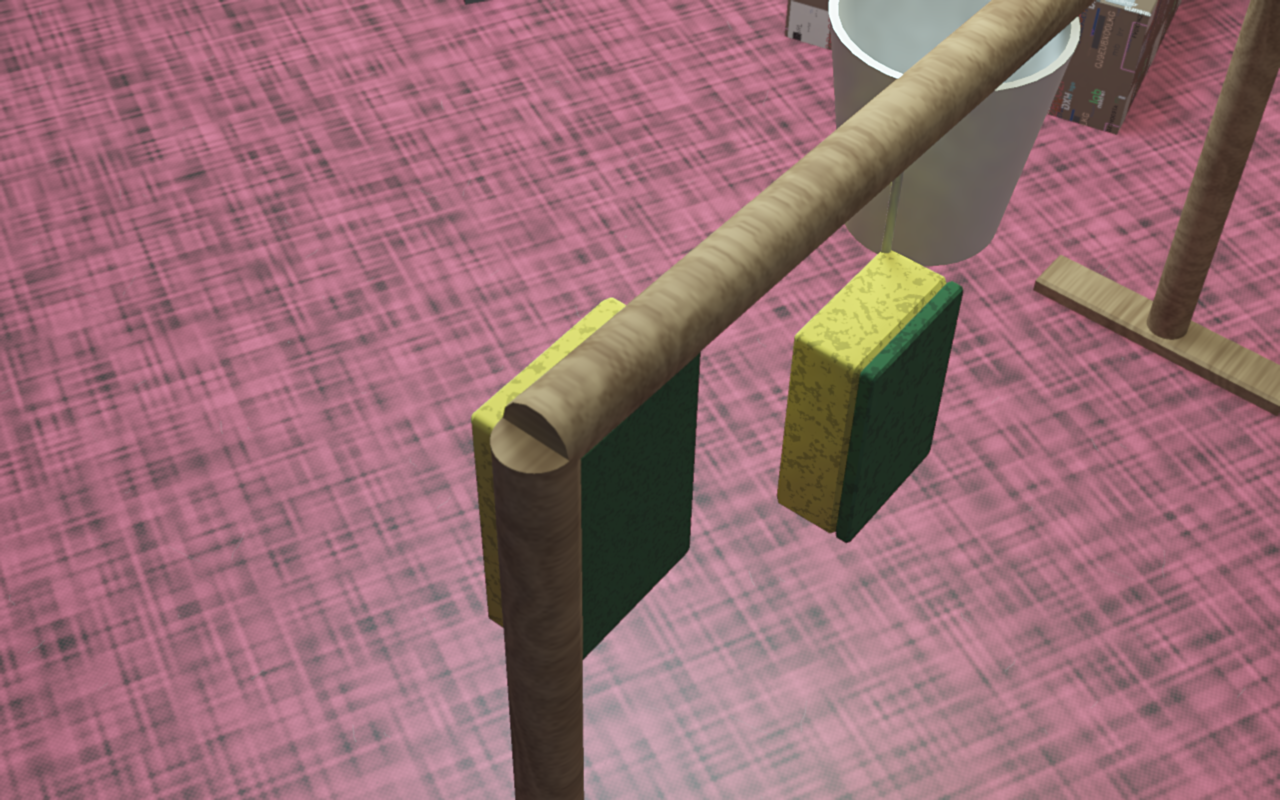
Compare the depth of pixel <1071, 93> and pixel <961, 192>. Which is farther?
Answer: Pixel <1071, 93>.
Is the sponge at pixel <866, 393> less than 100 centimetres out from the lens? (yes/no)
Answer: Yes.
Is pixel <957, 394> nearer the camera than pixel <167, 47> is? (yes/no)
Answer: Yes.
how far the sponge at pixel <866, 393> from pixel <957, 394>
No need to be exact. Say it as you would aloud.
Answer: Forty-five centimetres.
